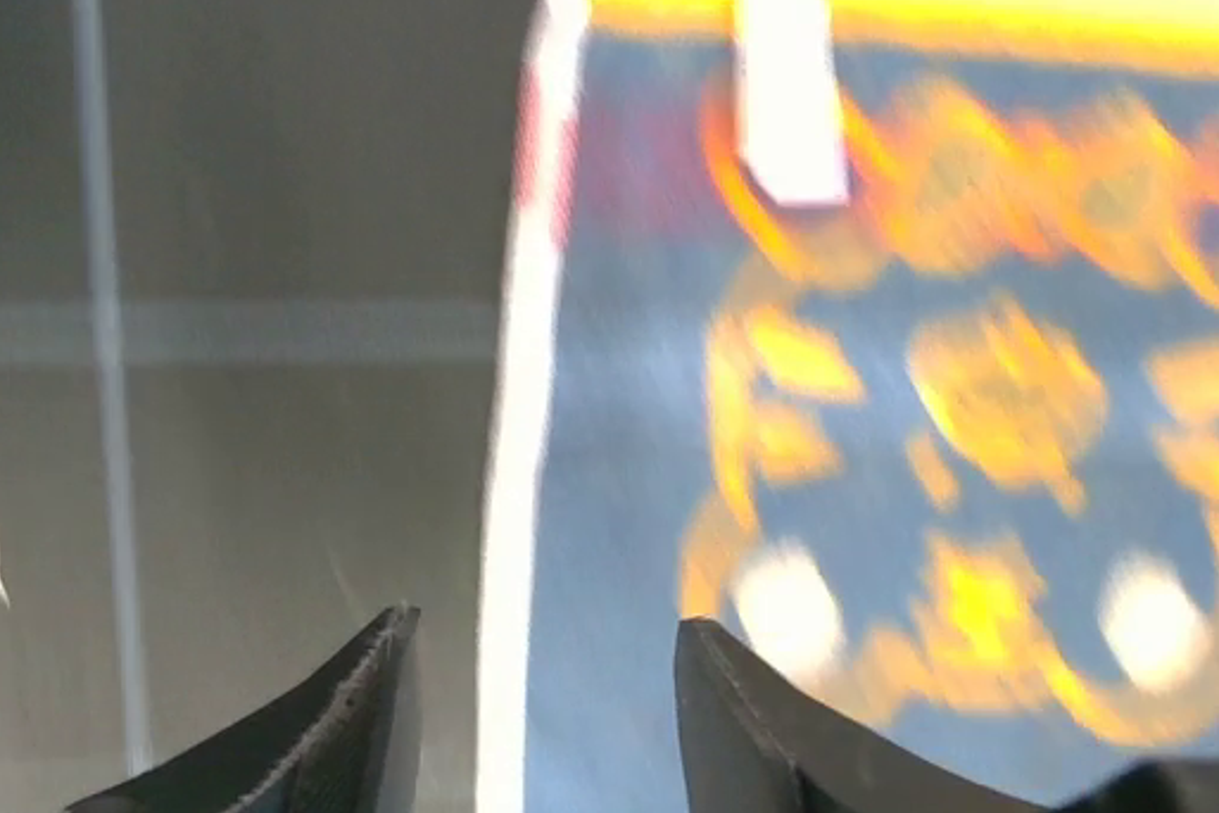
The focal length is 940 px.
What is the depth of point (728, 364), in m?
0.225
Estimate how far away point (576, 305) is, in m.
0.219
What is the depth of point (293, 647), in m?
0.224
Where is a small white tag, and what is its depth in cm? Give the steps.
Position in the image: (787, 79)
Endpoints: (737, 81), (834, 71)
Span in the image = √((834 − 737)² + (81 − 71)²) = 98 px
Physical span ≈ 2.3 cm
Depth = focal length × physical span / span in the image = 940 × 2.3 / 98 = 22.1 cm
